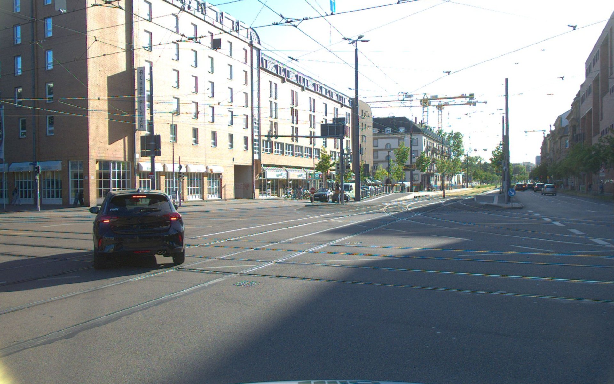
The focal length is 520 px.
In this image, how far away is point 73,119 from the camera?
146 feet

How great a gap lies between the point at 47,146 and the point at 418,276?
46.1 meters

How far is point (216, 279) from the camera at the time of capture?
790 centimetres

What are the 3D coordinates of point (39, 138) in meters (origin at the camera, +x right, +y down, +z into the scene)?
(-24.67, -4.32, 46.72)

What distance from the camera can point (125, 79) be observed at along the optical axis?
156 ft

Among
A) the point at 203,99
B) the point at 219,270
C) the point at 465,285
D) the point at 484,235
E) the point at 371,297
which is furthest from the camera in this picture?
the point at 203,99

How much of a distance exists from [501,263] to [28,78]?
4915cm

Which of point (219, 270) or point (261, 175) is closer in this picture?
point (219, 270)

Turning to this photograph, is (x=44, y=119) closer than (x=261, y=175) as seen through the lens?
Yes

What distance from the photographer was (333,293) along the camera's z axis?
22.7ft

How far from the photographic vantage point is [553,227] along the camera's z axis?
16.8 m

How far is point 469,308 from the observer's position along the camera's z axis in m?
6.12

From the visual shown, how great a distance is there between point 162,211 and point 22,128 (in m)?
46.0

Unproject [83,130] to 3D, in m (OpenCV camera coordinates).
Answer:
(-19.42, -4.76, 43.85)

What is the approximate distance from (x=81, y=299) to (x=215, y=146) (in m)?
55.9

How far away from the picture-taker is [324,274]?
8432 mm

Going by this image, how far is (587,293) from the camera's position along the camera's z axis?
698 centimetres

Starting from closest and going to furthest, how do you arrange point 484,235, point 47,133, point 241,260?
1. point 241,260
2. point 484,235
3. point 47,133

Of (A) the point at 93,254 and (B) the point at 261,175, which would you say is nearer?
(A) the point at 93,254

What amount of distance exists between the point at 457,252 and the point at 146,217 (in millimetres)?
6352

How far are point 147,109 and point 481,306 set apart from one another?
46.7m

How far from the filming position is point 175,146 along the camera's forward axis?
54.2m

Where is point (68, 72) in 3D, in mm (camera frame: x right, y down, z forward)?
(-21096, -9595, 44745)
